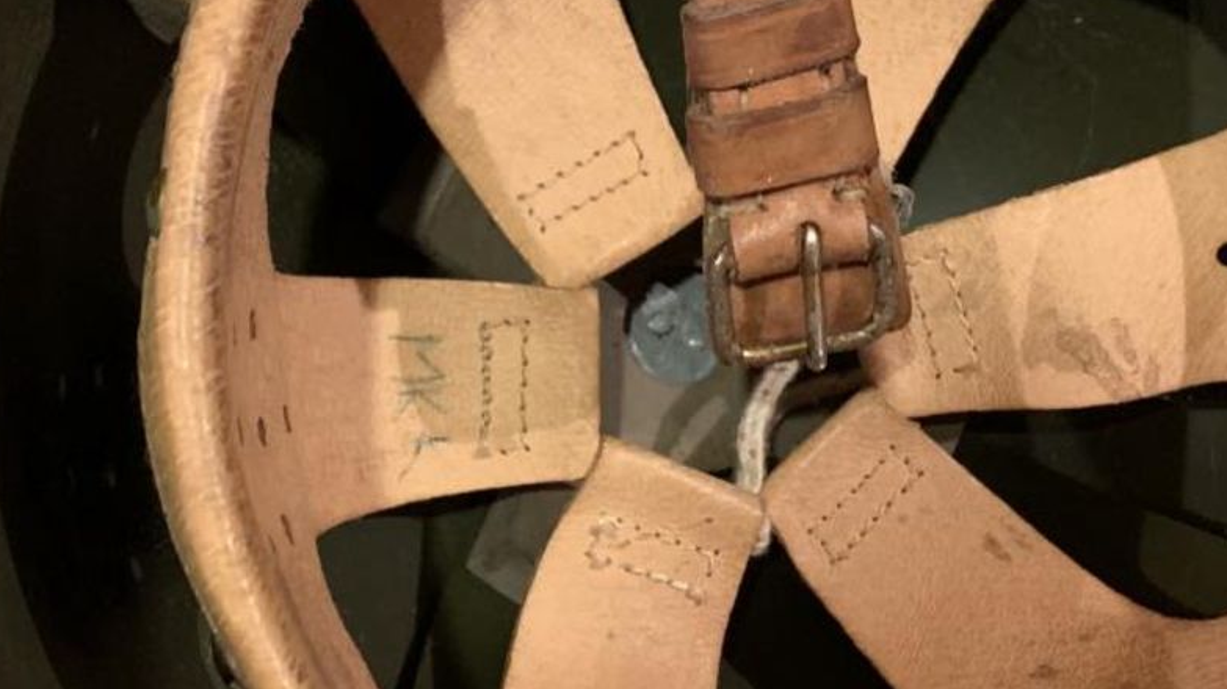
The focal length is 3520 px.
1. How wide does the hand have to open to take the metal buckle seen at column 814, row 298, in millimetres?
approx. 26 mm
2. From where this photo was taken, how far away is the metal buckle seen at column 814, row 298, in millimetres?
approx. 461 mm
